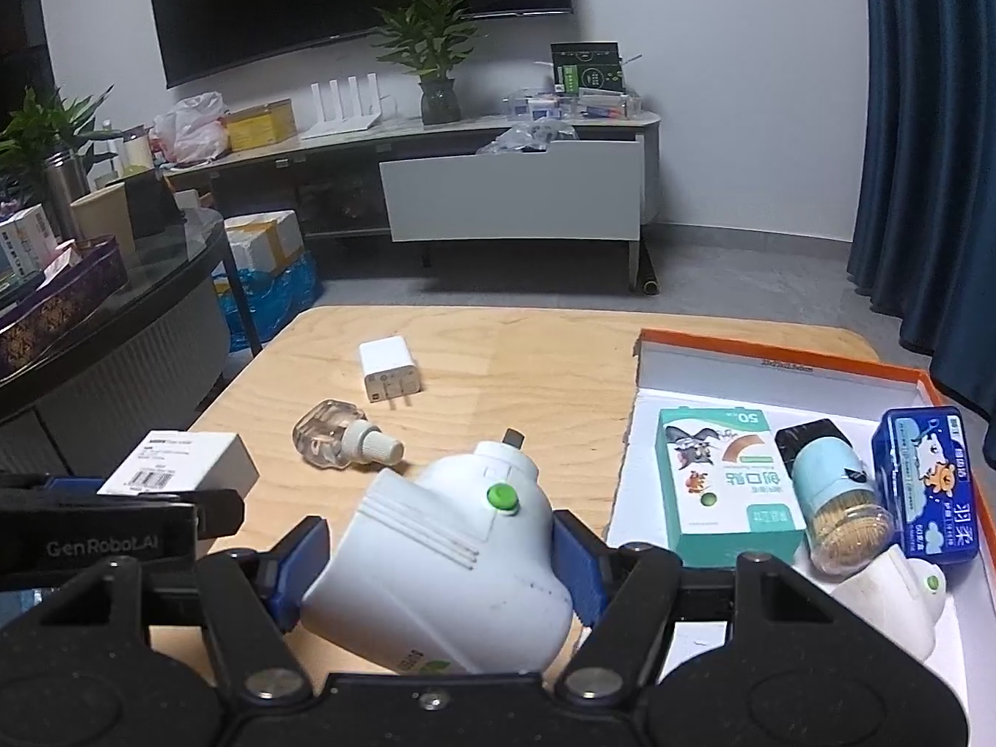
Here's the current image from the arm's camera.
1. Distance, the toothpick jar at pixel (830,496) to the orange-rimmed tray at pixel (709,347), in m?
~0.146 metres
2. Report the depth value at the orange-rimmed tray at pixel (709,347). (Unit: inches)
~13.3 inches
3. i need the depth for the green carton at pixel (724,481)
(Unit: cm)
~25.1 centimetres
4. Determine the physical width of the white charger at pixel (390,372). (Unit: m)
~0.040 metres
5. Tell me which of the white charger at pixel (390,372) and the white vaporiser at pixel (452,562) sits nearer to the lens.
the white vaporiser
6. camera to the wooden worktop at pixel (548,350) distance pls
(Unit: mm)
~439 millimetres
